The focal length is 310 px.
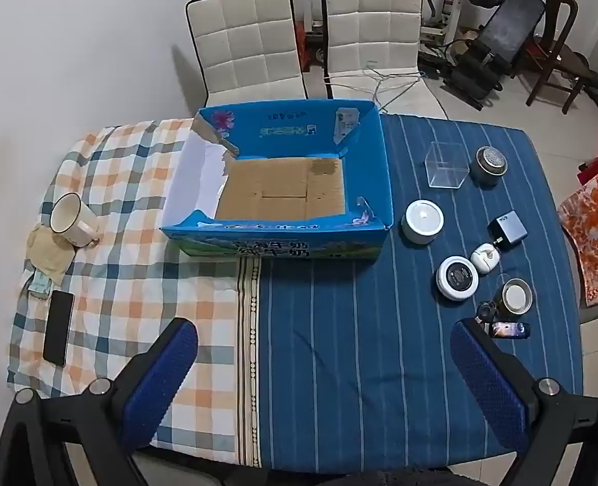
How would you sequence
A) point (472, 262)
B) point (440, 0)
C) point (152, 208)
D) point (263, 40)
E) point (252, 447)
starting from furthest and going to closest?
point (440, 0) > point (263, 40) > point (152, 208) > point (472, 262) > point (252, 447)

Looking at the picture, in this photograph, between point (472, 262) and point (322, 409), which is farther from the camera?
point (472, 262)

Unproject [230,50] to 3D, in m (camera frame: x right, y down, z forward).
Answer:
(-0.281, -0.743, 1.028)

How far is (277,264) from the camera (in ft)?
1.694

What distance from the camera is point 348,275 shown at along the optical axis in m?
0.497

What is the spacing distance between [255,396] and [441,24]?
8.099 feet

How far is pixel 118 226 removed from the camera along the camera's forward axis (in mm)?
577

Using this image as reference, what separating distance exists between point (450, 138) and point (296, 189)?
13.99 inches

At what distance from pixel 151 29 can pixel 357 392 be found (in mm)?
1300

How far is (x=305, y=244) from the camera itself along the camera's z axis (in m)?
0.451

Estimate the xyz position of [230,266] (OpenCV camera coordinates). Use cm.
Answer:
(-11.6, 4.0, 52.1)

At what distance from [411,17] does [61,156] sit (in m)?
1.281

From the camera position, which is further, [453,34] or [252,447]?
[453,34]

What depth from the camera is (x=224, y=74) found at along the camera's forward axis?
1.112m

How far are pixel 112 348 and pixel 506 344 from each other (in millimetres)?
689

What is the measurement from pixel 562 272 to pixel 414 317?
33.5cm

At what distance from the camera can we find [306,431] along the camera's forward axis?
0.407 meters

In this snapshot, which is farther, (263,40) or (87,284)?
(263,40)

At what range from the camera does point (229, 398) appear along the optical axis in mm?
435

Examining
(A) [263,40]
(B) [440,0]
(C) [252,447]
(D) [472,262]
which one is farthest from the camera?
(B) [440,0]

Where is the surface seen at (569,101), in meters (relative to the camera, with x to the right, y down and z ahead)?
(1.938, -1.003, 1.431)

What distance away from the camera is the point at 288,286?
1.640ft

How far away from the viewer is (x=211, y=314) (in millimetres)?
492
